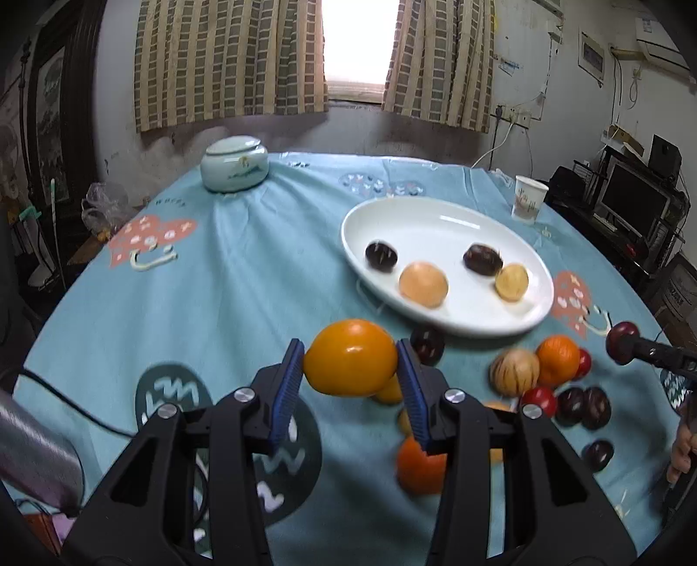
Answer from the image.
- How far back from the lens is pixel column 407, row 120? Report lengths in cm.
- 98.1 cm
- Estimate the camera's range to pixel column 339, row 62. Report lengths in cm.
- 82.7 cm
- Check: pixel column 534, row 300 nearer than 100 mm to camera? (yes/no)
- no
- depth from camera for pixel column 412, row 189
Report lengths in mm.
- 493 mm
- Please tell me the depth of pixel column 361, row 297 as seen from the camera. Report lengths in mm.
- 255 mm
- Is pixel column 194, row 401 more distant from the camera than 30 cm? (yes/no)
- no
